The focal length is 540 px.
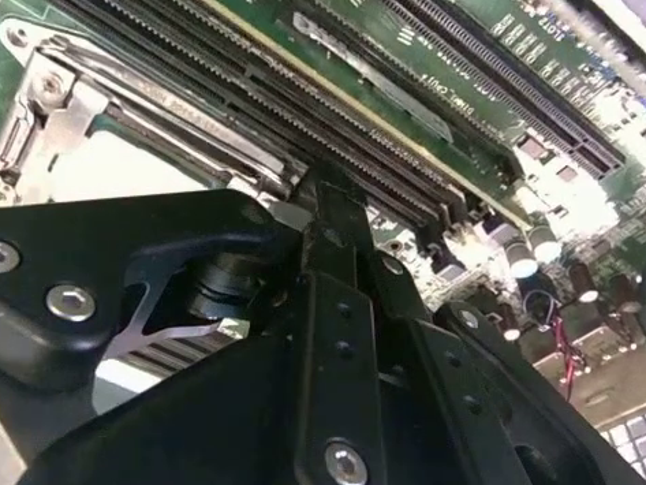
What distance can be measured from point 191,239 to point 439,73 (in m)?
0.083

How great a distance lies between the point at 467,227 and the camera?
159mm

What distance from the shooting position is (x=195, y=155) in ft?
0.510

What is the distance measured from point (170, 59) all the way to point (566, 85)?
10.4 centimetres

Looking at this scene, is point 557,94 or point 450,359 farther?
point 557,94

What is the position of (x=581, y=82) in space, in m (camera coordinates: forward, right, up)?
(0.144, 0.068, 0.042)

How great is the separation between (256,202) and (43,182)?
0.257 feet

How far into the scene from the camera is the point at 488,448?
79mm

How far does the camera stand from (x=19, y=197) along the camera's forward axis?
164 millimetres

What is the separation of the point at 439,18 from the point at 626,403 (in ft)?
0.464

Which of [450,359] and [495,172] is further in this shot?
[495,172]

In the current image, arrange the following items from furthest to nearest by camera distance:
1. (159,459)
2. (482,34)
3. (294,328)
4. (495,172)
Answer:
(495,172) → (482,34) → (294,328) → (159,459)

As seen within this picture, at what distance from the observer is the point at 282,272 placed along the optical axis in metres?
0.119

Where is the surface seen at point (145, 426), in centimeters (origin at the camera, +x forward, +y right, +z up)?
(6.4, -2.1, -2.2)

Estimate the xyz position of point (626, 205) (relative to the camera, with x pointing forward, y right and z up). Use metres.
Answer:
(0.171, 0.093, 0.012)

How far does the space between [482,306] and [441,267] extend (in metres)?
0.042

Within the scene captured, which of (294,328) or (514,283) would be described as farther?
(514,283)

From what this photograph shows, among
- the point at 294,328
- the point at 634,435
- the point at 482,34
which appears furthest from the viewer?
the point at 634,435

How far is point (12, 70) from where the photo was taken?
0.142m

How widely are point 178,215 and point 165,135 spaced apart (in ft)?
0.192

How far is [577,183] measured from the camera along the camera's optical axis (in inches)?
6.51

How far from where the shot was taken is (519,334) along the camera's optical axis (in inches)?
7.73

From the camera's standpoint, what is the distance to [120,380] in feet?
0.771
